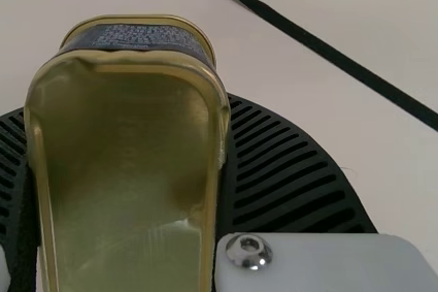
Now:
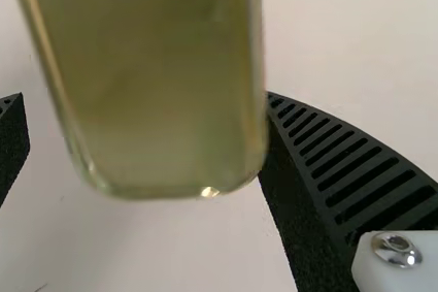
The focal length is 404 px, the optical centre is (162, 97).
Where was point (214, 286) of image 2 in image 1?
out of view
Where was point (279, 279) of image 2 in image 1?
out of view
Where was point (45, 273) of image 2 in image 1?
out of view
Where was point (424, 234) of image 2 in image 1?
on the gripper
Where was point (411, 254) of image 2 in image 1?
on the gripper
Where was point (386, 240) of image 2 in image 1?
on the gripper
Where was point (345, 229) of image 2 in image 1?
on the gripper
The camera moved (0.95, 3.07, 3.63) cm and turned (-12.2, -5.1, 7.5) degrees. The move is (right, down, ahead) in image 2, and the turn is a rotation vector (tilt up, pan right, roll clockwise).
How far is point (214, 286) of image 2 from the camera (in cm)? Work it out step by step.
Match in image 1: out of view, so can't triangulate
Estimated depth ≈ 20.9 cm
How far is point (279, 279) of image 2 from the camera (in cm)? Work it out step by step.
Match in image 1: out of view, so can't triangulate
Estimated depth ≈ 21.0 cm
